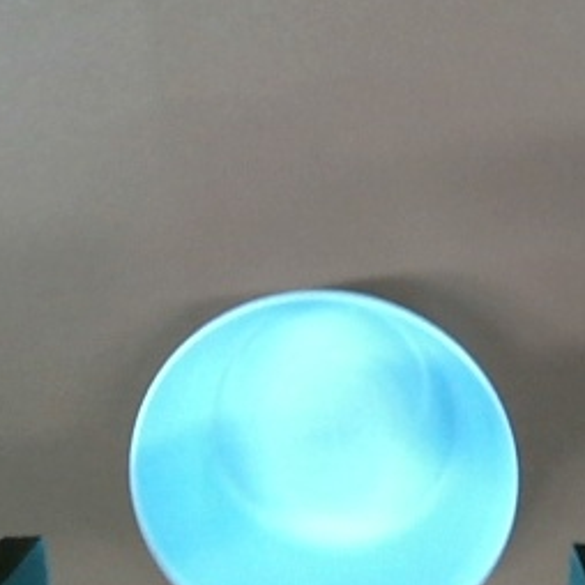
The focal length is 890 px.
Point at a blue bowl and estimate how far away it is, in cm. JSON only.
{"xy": [325, 459], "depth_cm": 31.7}
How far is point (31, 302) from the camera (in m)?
0.314
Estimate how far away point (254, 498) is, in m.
0.316
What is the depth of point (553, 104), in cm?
29.4
